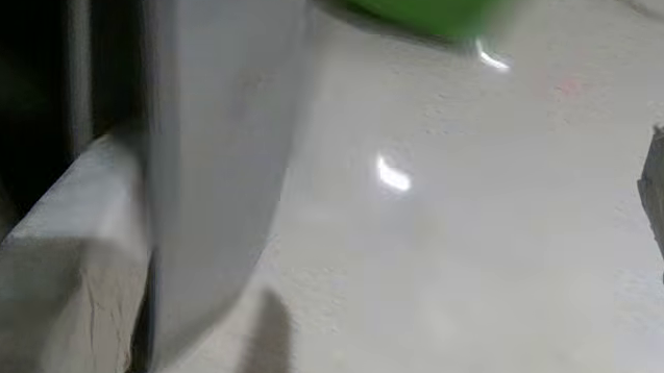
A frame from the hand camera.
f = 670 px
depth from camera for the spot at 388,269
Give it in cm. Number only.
31.8
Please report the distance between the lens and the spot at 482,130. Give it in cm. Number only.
37.5
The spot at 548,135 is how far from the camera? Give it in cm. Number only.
38.1
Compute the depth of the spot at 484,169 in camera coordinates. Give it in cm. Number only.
36.1
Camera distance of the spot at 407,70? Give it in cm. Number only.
38.7
